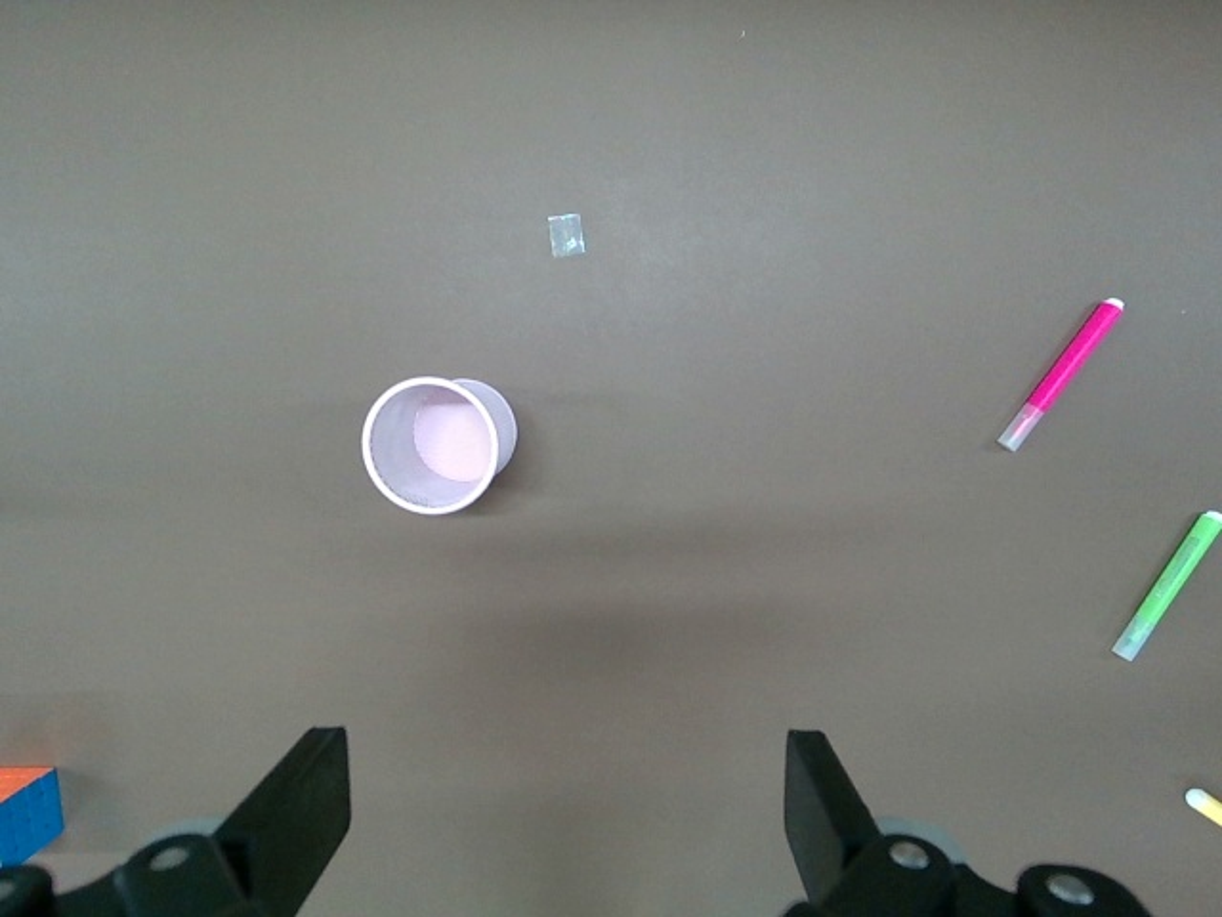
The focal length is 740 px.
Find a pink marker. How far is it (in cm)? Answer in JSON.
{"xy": [1110, 310], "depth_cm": 52.9}
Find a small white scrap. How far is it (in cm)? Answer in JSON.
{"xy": [566, 228], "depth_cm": 54.0}
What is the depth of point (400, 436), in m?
0.528
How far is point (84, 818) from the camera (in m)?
0.639
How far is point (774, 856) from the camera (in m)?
0.622
